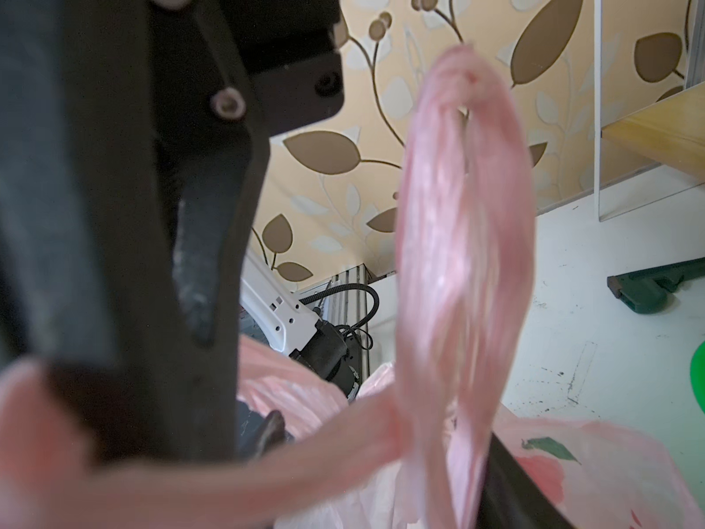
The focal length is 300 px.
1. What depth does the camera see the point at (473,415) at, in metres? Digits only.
0.067
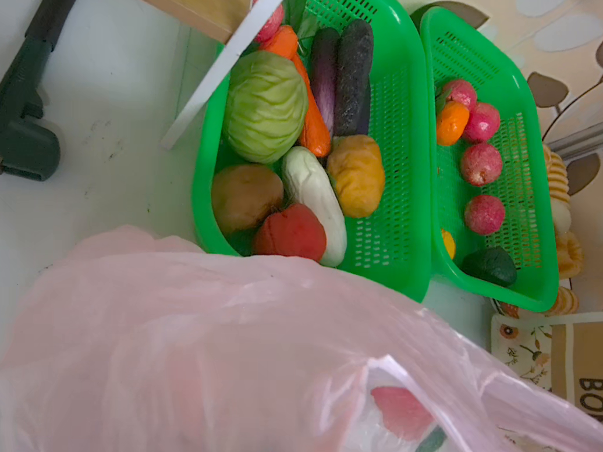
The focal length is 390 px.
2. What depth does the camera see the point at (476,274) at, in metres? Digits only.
0.580
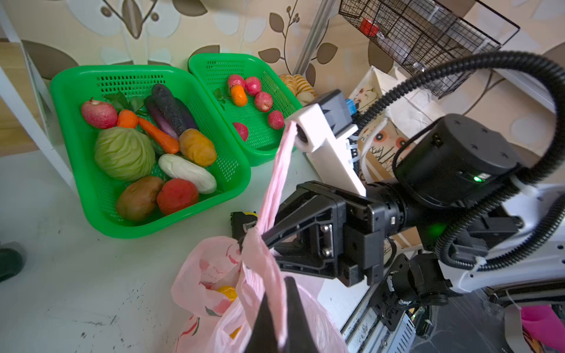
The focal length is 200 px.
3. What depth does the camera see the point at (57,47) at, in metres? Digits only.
0.393
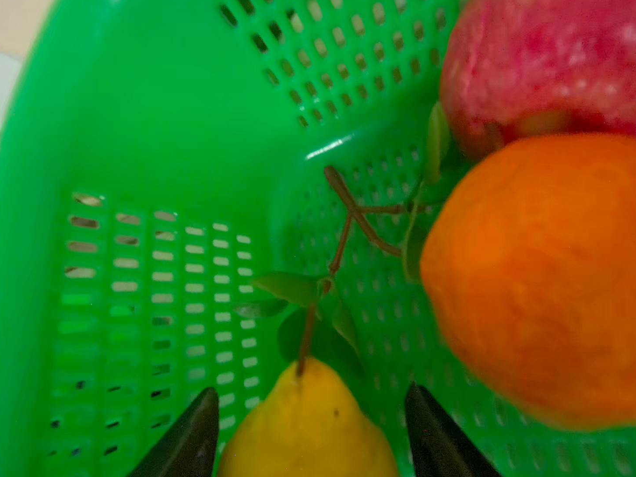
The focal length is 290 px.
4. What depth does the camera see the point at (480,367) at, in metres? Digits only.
0.066
